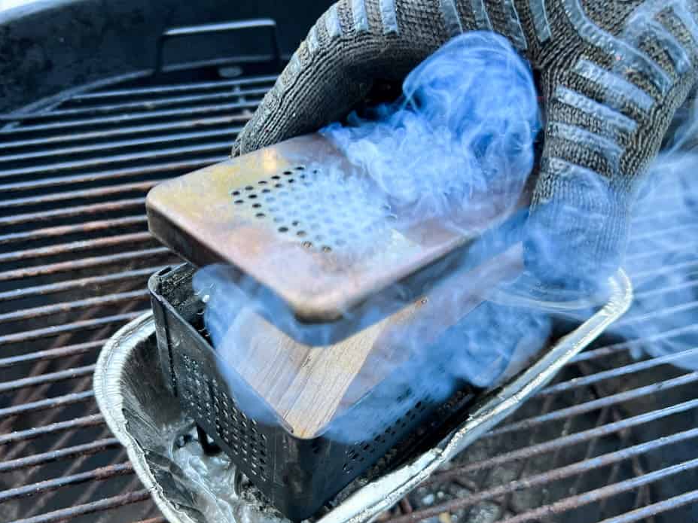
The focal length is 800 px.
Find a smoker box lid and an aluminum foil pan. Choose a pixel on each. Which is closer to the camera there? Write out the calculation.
Smoker box lid: pixel (309, 226), depth ≈ 23.9 cm
Aluminum foil pan: pixel (224, 488), depth ≈ 31.8 cm
Compare the depths: 23.9 < 31.8
Closer to the camera: smoker box lid
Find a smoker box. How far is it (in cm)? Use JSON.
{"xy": [265, 430], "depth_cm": 25.7}
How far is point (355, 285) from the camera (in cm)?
22.2
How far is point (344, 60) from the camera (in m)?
0.286
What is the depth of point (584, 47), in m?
0.254
